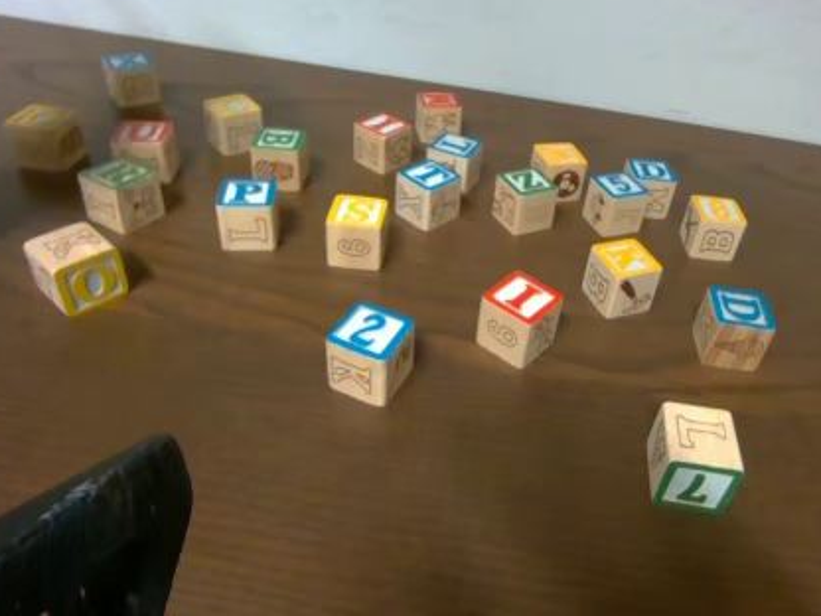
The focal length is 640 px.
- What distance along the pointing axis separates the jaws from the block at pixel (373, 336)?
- Roughly 16.7 cm.
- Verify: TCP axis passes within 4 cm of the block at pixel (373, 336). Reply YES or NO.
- NO.
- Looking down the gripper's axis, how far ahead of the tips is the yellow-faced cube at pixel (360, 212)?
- Roughly 26.0 cm.
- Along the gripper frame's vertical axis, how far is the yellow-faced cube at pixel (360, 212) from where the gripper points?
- 5.3 cm down.
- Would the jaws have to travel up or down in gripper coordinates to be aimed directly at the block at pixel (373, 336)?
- Down.
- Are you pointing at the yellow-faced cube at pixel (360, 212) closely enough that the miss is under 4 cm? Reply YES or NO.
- NO.
